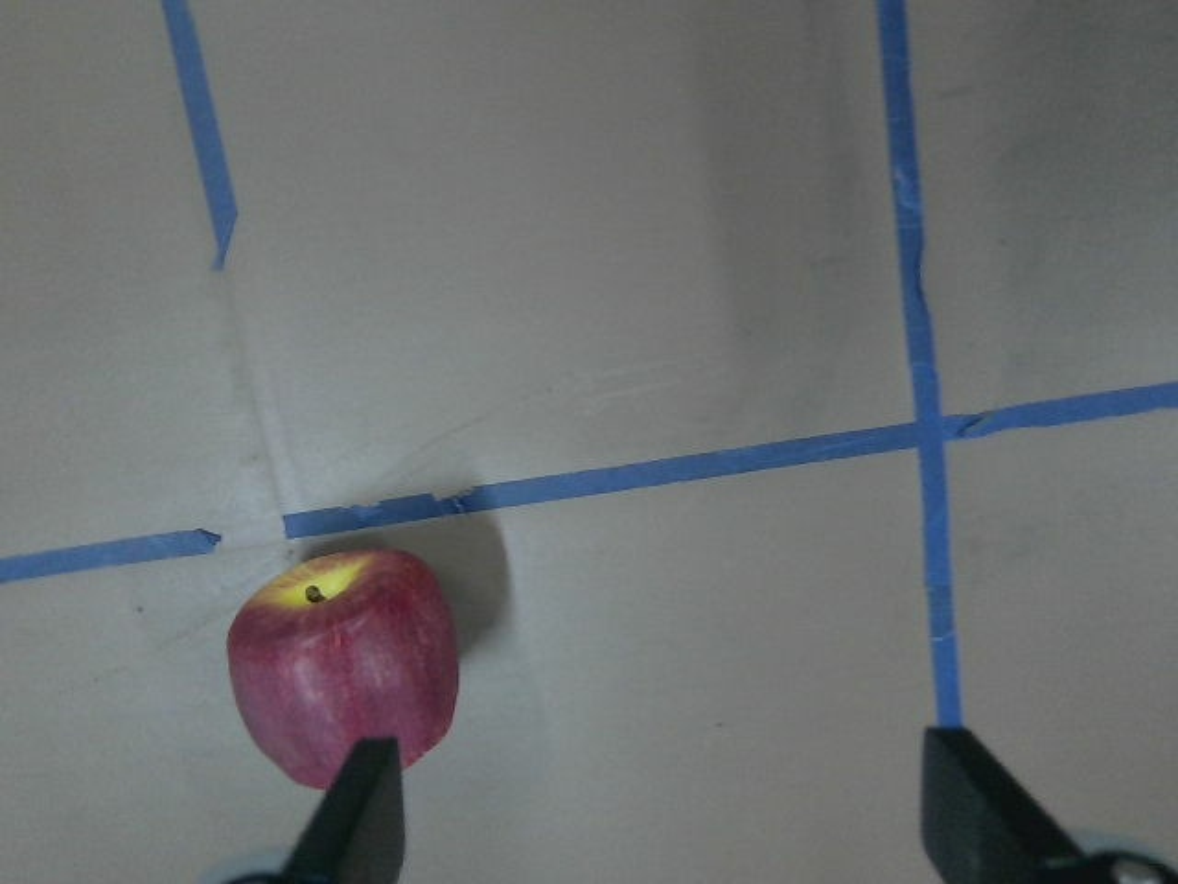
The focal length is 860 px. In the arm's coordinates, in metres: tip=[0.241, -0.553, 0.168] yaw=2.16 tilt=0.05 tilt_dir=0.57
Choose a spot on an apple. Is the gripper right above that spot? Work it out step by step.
Apple: at (341, 645)
Spot straight below the gripper: (627, 529)
Offset right in the picture: about -0.092 m
Offset up in the picture: about -0.020 m
Picture right, in the arm's axes = (cos(yaw), sin(yaw)) = (cos(2.16), sin(2.16)) = (-0.556, 0.831)
Picture up, in the arm's axes = (-sin(yaw), cos(yaw)) = (-0.831, -0.556)
Move = offset right * picture right + offset up * picture up = -0.092 * (-0.556, 0.831) + (-0.020) * (-0.831, -0.556) = (0.068, -0.065) m
Goal = tip + move = (0.241, -0.553) + (0.068, -0.065) = (0.309, -0.618) m
Length of the move = sqrt(0.068^2 + (-0.065)^2) = 0.094 m
Lined up (within 0.02 m)? 0.094 >= 0.02, so no
